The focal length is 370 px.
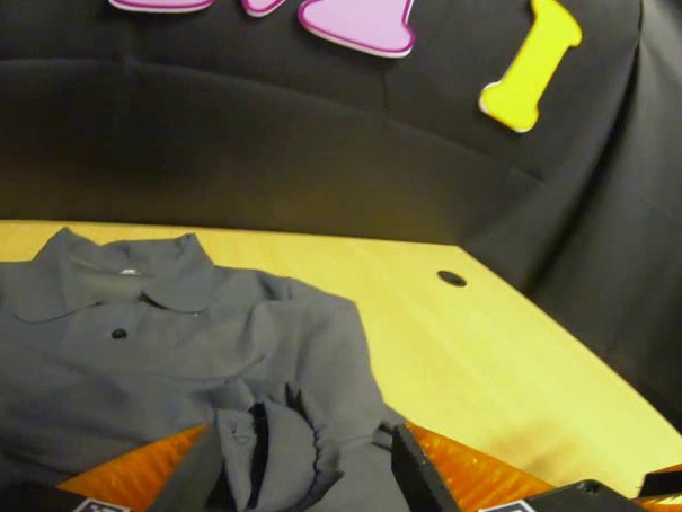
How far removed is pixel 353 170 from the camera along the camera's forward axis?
496mm

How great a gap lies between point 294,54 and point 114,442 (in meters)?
0.446

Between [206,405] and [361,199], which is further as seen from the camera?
[361,199]

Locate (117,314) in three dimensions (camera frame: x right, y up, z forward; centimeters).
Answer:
(-21.2, -6.1, 29.2)

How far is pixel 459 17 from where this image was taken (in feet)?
1.194

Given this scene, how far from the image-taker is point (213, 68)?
32.9 cm

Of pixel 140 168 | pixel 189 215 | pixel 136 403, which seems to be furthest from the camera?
pixel 189 215

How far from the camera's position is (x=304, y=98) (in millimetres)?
395

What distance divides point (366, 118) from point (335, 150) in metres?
0.064

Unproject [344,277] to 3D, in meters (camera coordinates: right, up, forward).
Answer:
(0.005, -0.032, 0.460)

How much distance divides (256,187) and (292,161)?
0.204 ft

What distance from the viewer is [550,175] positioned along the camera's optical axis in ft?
2.088

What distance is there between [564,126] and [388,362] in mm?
610

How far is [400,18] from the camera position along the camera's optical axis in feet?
1.130

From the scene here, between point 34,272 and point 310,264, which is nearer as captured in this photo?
point 34,272

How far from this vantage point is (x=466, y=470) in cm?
9.1

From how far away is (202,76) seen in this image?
0.331m

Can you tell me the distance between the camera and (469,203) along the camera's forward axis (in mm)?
628

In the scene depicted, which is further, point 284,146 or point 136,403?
point 284,146

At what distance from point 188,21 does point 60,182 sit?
27.2cm

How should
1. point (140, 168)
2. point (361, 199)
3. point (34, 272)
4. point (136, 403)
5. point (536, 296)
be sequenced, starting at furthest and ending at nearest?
point (536, 296)
point (361, 199)
point (140, 168)
point (34, 272)
point (136, 403)

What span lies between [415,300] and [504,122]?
366 millimetres

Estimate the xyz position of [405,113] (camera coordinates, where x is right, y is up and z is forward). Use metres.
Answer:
(0.091, 0.221, 0.454)
